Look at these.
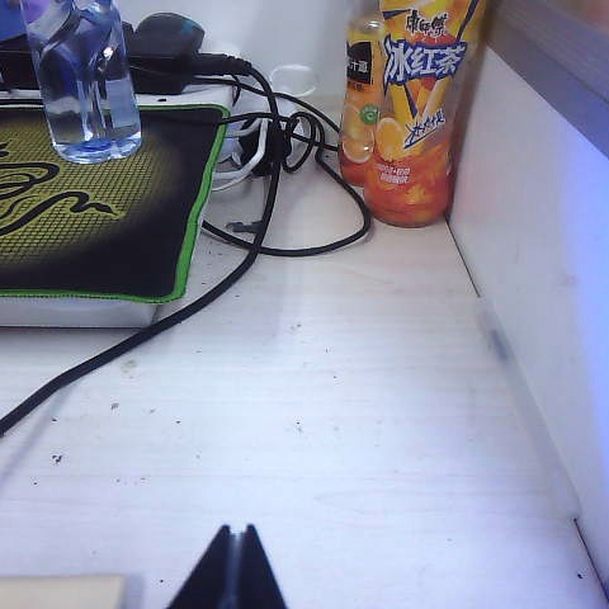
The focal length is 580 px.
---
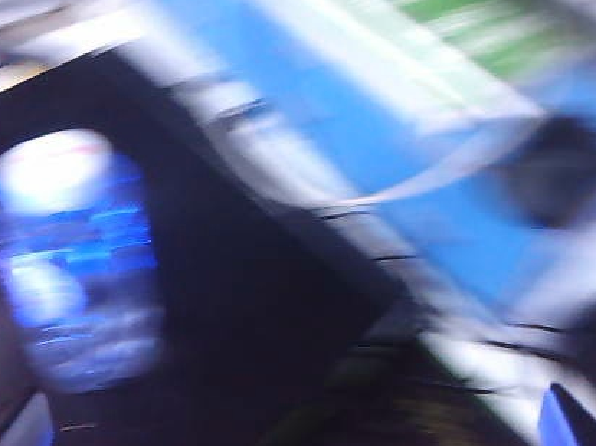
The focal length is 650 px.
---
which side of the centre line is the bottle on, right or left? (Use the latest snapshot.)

left

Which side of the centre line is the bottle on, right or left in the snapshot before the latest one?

left

